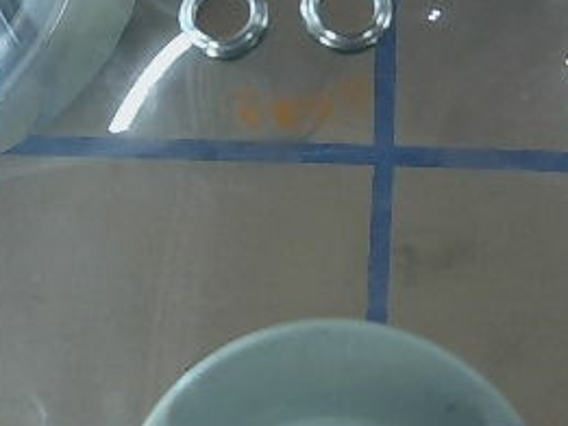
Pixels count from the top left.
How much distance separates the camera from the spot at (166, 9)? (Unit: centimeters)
~22.9 centimeters
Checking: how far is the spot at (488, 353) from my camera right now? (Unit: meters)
~0.466 meters
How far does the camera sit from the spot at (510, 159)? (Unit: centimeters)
~49.1 centimeters
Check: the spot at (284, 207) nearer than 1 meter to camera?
yep
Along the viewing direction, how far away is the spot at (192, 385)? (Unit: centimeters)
~16.2 centimeters
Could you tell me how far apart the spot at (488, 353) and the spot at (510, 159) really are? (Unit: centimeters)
~9.4 centimeters
